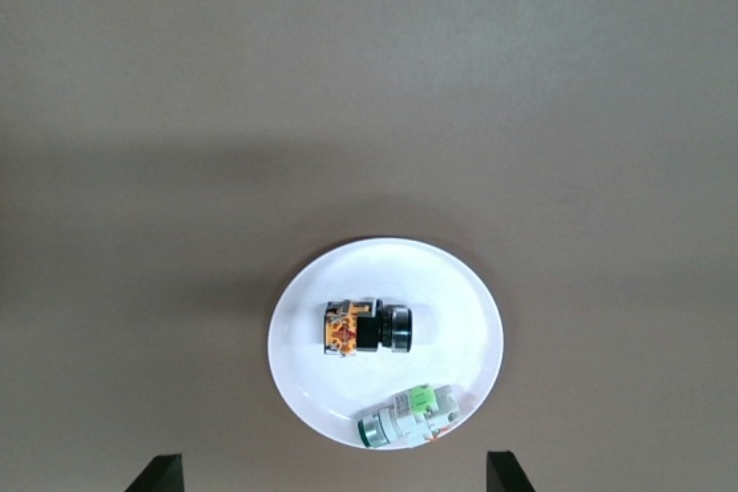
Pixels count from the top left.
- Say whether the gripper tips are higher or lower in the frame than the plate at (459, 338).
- In the frame, the gripper tips appear lower than the plate at (459, 338).
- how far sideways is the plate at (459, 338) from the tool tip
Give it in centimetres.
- It's 9 centimetres right.
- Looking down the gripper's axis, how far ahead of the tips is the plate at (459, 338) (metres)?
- 0.25 metres in the pointing direction.
